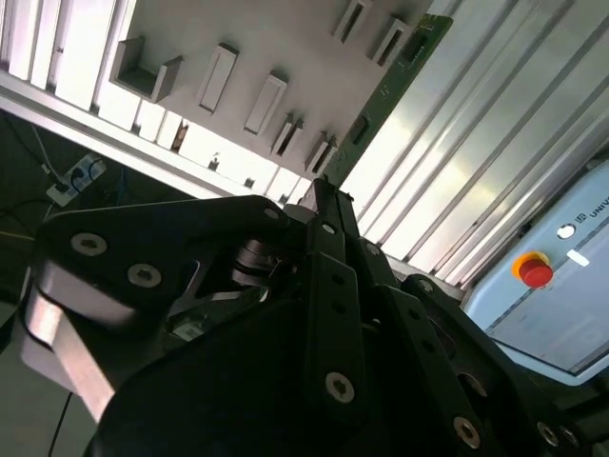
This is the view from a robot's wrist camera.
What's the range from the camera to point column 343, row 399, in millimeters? 63 millimeters
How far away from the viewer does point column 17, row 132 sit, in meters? 1.193 meters
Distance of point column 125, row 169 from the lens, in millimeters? 1250 millimeters
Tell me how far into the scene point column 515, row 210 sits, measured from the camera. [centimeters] 40.1 centimeters
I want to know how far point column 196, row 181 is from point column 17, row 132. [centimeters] 116.4 centimeters
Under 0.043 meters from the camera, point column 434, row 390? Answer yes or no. No
